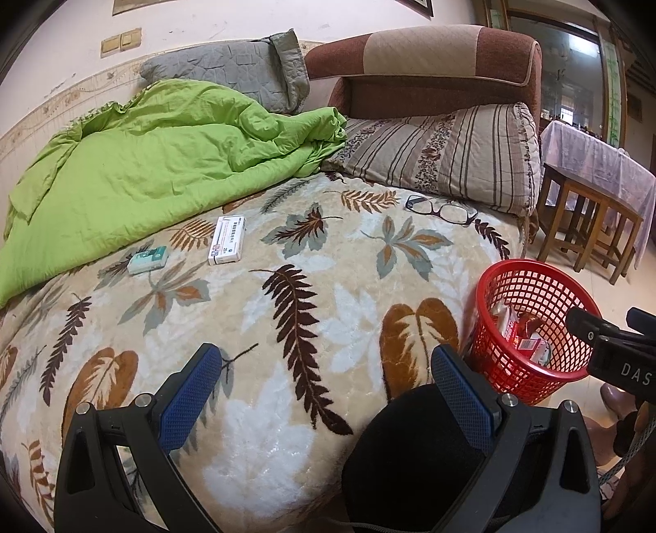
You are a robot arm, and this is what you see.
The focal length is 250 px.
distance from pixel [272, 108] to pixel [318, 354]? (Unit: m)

0.965 m

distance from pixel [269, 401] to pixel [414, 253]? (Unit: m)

0.281 m

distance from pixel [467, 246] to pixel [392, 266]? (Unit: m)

0.150 m

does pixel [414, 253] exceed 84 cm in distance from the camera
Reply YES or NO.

NO

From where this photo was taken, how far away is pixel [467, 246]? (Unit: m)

0.369 m

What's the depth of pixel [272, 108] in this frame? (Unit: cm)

82.8 cm

